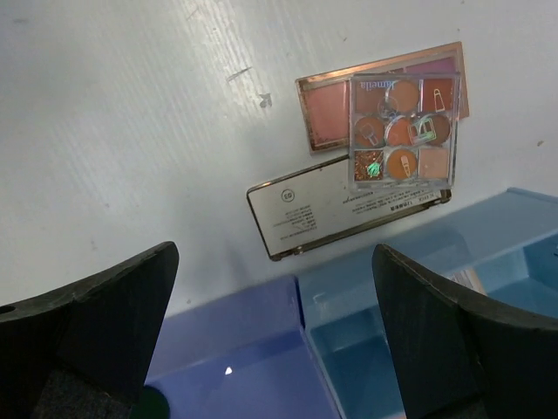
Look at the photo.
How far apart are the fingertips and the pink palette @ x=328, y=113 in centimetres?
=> 10.7 centimeters
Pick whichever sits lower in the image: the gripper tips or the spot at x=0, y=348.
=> the spot at x=0, y=348
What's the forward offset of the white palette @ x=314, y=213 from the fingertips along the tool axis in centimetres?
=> 6.0 centimeters
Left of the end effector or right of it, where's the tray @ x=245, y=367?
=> left
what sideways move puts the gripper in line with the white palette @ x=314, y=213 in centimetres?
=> right by 2.3 centimeters
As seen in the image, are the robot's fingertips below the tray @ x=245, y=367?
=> no
